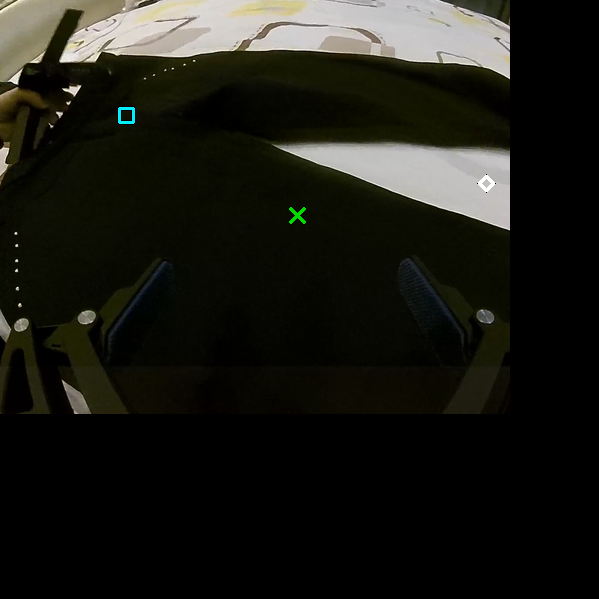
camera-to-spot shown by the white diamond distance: 180 mm
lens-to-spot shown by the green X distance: 176 mm
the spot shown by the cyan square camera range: 272 mm
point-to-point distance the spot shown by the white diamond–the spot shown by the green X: 181 mm
